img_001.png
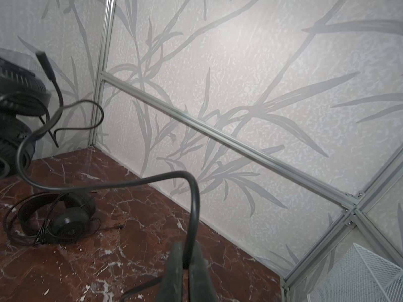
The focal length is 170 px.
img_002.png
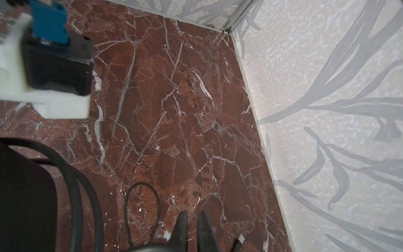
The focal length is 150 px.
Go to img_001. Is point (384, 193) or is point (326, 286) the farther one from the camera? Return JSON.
{"value": "point (384, 193)"}
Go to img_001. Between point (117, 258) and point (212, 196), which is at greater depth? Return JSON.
{"value": "point (212, 196)"}
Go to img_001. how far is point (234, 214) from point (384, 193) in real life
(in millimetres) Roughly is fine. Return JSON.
{"value_mm": 480}
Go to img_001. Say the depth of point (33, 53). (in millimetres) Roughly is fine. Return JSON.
{"value_mm": 593}
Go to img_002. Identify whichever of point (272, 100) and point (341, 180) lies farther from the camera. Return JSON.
{"value": "point (272, 100)"}
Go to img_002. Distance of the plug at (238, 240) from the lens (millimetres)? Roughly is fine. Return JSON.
{"value_mm": 391}
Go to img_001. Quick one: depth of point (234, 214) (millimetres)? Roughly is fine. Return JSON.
{"value_mm": 792}
